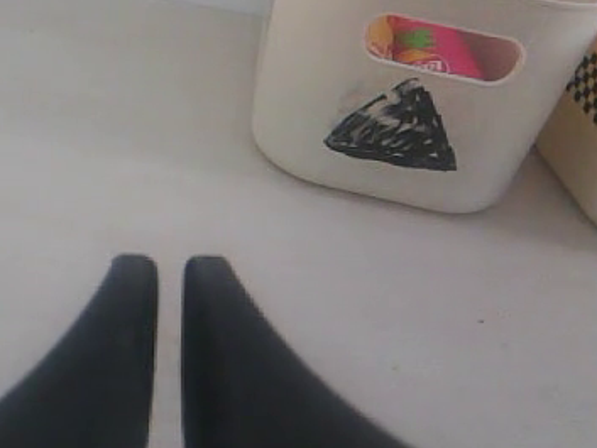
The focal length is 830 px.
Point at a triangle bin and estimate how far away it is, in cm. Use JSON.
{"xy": [323, 93], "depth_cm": 44.6}
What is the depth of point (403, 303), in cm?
41.1
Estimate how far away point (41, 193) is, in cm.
43.4
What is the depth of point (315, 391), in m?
0.08
